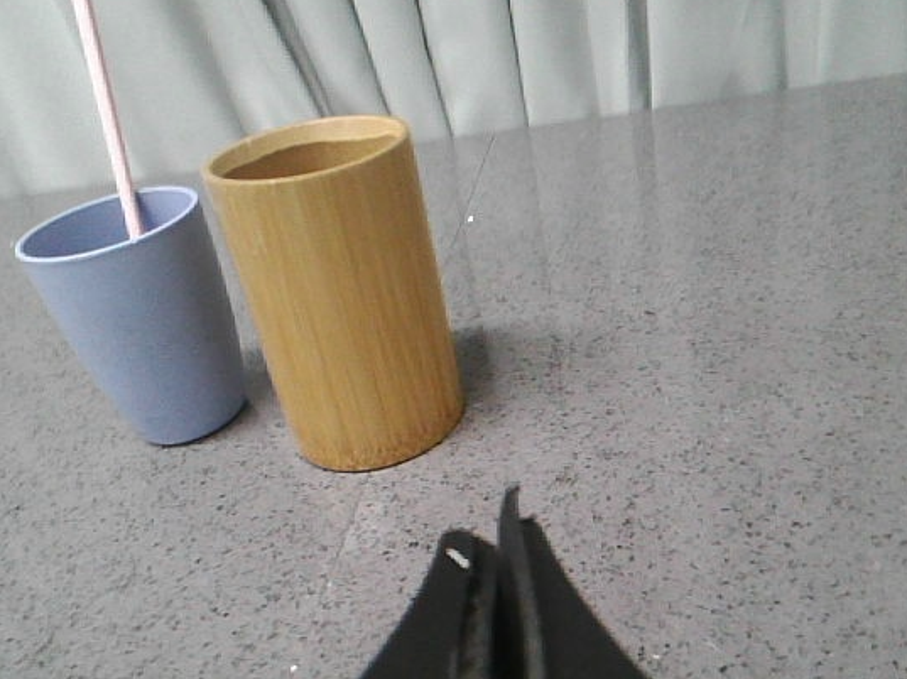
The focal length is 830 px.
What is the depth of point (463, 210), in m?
0.607
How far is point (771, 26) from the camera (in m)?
0.690
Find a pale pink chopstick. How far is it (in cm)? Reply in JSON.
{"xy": [129, 213], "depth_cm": 39.1}
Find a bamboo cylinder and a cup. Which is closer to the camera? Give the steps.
Bamboo cylinder: pixel (316, 198), depth ~ 29.6 cm
Cup: pixel (139, 306), depth ~ 35.1 cm
Comparison: 29.6 < 35.1
Closer: bamboo cylinder
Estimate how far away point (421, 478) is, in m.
0.347
